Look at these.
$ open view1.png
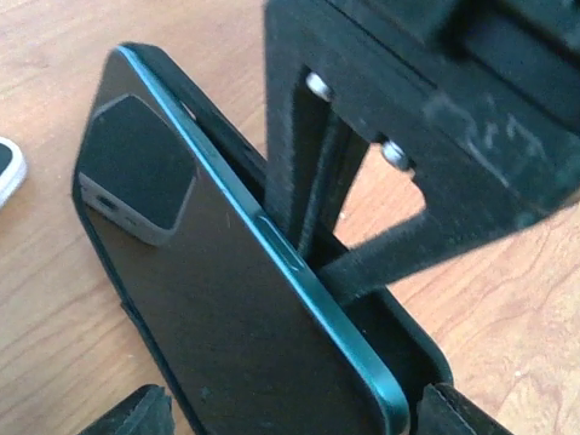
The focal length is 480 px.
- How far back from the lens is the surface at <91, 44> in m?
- 0.281 m
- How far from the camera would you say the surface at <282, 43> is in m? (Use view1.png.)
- 0.094 m
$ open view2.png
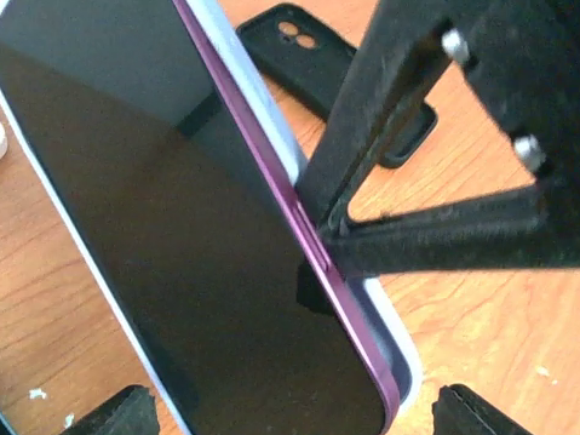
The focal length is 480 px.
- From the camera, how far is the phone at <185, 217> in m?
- 0.123 m
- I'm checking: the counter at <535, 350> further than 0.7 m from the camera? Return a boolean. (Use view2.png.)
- false
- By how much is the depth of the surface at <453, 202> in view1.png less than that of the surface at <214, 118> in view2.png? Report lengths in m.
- 0.033 m
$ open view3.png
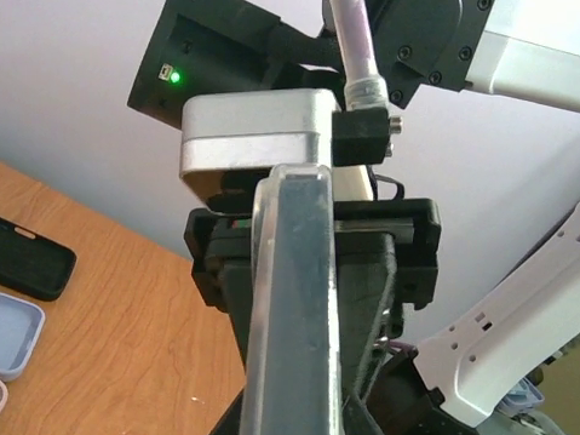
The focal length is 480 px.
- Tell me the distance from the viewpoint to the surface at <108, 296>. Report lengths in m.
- 0.468 m
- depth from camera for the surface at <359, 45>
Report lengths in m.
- 0.140 m
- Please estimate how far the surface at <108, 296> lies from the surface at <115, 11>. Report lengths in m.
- 0.318 m
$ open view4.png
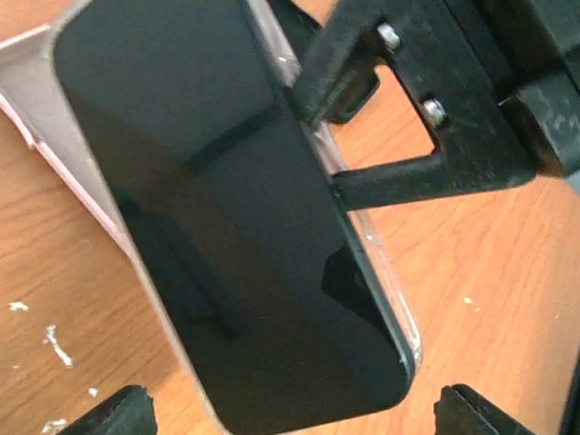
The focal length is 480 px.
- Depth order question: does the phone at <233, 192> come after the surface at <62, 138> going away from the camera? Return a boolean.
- false
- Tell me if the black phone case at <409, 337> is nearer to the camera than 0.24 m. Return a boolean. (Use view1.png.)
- true
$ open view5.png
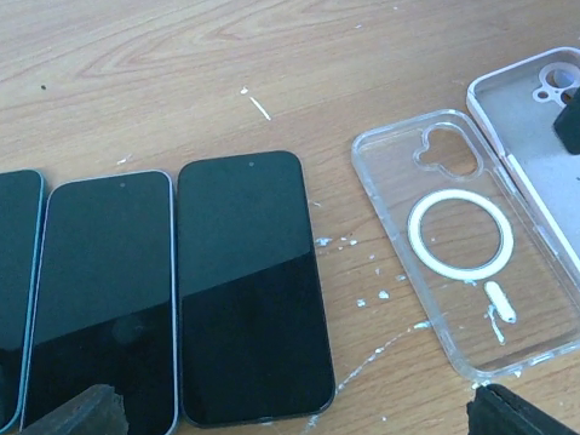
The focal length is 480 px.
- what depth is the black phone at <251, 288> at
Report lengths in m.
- 0.235 m
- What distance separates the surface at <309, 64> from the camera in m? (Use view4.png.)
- 0.124 m
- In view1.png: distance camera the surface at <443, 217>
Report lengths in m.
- 0.080 m
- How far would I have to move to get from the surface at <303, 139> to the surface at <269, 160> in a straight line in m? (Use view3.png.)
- 0.010 m
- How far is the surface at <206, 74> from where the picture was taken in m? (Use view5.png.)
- 0.329 m
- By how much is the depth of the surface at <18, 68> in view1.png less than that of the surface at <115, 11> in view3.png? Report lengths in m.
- 0.279 m
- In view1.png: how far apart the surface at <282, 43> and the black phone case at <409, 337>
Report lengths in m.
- 0.069 m
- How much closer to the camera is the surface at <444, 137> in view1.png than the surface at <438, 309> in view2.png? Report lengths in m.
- 0.199 m
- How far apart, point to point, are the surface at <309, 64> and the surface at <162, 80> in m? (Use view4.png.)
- 0.044 m
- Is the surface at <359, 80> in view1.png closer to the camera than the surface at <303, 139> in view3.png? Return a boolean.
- true
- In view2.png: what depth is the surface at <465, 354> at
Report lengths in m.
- 0.262 m
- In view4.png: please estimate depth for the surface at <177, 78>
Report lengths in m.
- 0.136 m
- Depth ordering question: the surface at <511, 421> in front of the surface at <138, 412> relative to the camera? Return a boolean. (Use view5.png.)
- true
